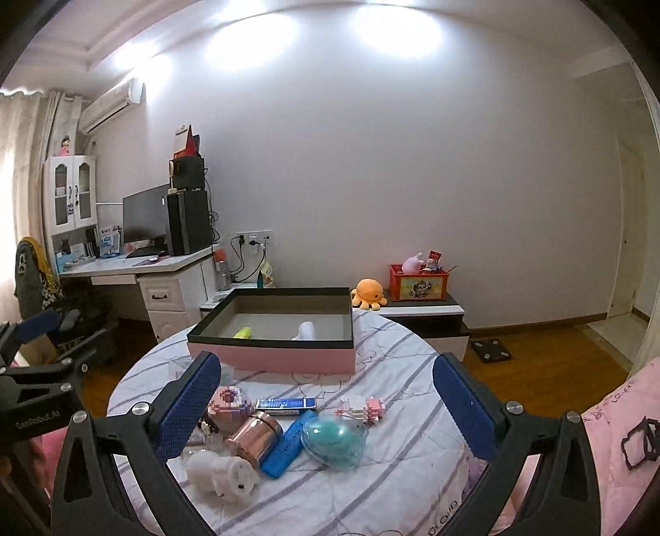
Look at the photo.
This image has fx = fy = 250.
**How long would a straight line from the surface at <132, 232> to the surface at <284, 108> be?
A) 8 feet
B) 5 feet
C) 2 feet
D) 3 feet**
B) 5 feet

**Which is further off, the surface at <462, 83> or the surface at <132, 232>?
A) the surface at <132, 232>
B) the surface at <462, 83>**
A) the surface at <132, 232>

**How much is the distance from the surface at <274, 221> to the surface at <517, 383>?
A) 4 feet
B) 6 feet
C) 3 feet
D) 2 feet**
B) 6 feet

**Tell me the distance from the viewpoint to the surface at <291, 144>.
A) 5 feet
B) 21 feet
C) 2 feet
D) 10 feet**
A) 5 feet

